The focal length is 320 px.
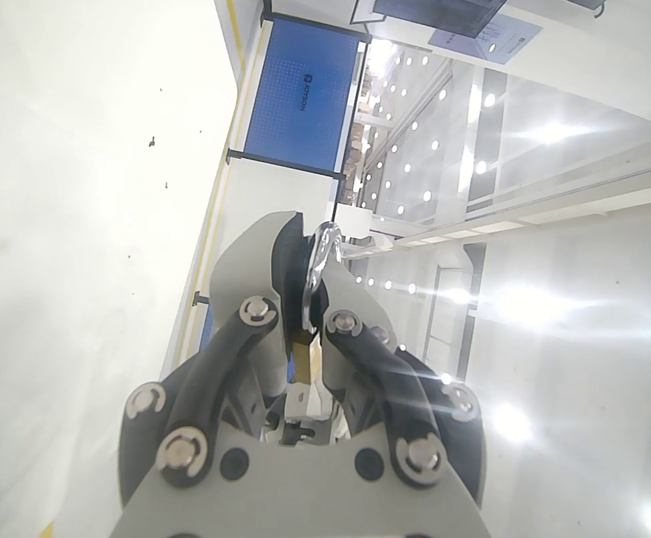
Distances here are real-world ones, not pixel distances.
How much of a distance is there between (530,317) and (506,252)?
92.7cm

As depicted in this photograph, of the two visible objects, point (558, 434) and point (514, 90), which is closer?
point (558, 434)

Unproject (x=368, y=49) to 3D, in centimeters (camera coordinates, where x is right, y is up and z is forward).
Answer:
(44.9, 226.1, 311.2)

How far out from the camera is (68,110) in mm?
184

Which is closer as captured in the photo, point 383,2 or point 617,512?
point 383,2

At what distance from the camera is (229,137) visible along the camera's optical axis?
291.0 cm

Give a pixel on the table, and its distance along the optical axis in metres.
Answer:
(27,158), 0.164 metres

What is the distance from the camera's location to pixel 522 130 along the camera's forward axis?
13.464ft

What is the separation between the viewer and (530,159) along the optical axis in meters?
4.028

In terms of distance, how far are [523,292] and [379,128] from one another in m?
4.370

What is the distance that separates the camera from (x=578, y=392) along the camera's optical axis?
3520 mm

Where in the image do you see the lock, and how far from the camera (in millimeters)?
(318, 266), 113 millimeters

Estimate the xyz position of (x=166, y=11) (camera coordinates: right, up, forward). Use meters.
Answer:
(-0.145, 0.235, 0.258)

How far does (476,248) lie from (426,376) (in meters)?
5.316

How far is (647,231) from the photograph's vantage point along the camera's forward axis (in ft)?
10.468

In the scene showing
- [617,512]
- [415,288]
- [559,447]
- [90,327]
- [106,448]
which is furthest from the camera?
[415,288]

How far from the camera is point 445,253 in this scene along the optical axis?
17.419ft

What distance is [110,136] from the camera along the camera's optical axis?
0.237 meters
